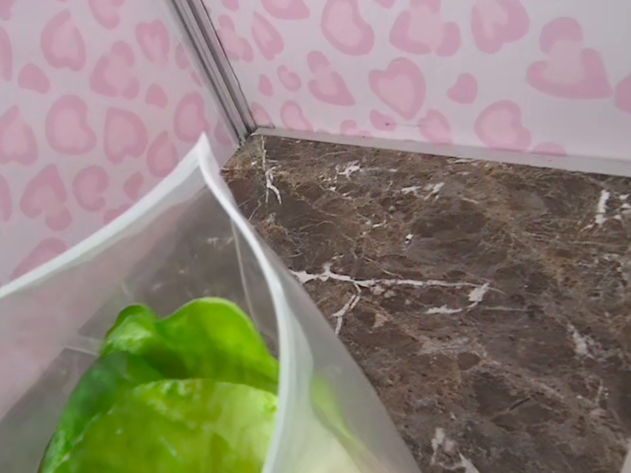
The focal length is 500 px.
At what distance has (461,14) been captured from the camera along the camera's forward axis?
0.52 meters

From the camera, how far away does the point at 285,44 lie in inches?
26.72

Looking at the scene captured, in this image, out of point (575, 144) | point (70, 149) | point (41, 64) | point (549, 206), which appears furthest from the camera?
point (70, 149)

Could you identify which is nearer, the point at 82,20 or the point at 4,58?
the point at 4,58

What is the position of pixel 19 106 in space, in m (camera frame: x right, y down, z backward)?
(-0.364, -0.148, -0.576)

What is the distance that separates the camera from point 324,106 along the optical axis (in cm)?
71.6

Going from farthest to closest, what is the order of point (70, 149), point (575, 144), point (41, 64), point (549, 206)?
point (70, 149), point (41, 64), point (575, 144), point (549, 206)

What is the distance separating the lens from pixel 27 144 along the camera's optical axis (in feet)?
1.93

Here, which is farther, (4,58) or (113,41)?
(113,41)

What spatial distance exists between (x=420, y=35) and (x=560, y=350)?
0.33 metres

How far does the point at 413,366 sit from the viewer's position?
1.417 ft

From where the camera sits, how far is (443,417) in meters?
0.40

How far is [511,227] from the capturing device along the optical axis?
1.640 ft

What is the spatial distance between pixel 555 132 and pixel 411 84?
15.7cm

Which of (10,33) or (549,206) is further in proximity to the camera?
(10,33)

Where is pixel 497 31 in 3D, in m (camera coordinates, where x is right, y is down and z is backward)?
(0.164, -0.177, -0.518)

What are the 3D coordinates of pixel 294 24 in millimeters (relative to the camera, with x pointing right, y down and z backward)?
(-33, -244, -646)

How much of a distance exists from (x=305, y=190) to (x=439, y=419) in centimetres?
32.8

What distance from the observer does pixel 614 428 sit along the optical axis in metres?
0.36

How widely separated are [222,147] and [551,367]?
23.11 inches

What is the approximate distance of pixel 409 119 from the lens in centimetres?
64.7

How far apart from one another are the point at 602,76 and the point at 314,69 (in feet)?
1.06

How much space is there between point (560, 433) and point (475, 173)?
0.900ft
